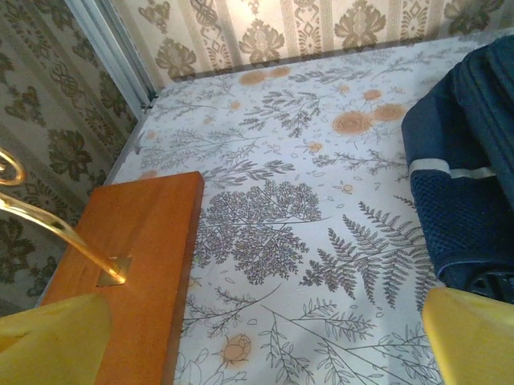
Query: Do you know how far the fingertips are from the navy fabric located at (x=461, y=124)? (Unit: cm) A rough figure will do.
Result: around 24 centimetres
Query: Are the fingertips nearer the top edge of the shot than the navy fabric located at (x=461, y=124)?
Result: no
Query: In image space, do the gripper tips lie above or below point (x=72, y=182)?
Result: below
